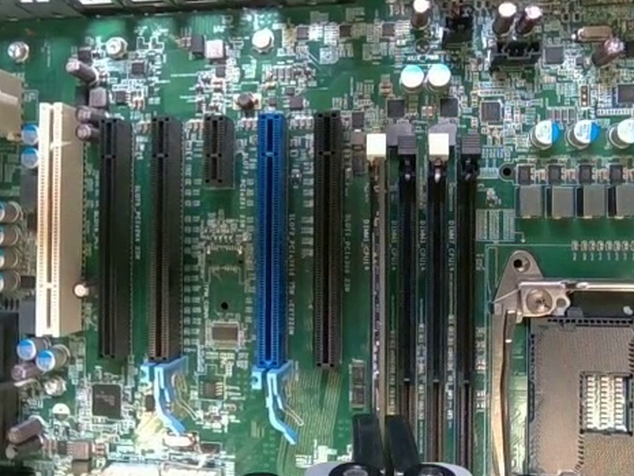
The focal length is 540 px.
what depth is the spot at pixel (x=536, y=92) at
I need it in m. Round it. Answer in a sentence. The spot at pixel (x=536, y=92) has a depth from the camera of 0.18 metres.
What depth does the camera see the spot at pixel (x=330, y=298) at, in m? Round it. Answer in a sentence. As far as I can tell, the spot at pixel (x=330, y=298) is 0.19 metres from the camera.
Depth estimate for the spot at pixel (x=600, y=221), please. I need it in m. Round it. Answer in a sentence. The photo places the spot at pixel (x=600, y=221) at a depth of 0.18 metres.
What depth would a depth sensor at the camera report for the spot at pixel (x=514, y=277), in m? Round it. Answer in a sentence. The spot at pixel (x=514, y=277) is at a depth of 0.19 metres.
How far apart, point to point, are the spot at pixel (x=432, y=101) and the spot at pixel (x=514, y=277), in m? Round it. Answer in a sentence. Measured in 3D, the distance from the spot at pixel (x=432, y=101) to the spot at pixel (x=514, y=277) is 0.07 metres.
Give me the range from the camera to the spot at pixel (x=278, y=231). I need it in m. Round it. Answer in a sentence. The spot at pixel (x=278, y=231) appears at a camera distance of 0.19 metres.
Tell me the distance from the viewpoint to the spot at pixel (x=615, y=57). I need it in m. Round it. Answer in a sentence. The distance from the camera to the spot at pixel (x=615, y=57) is 0.17 metres.
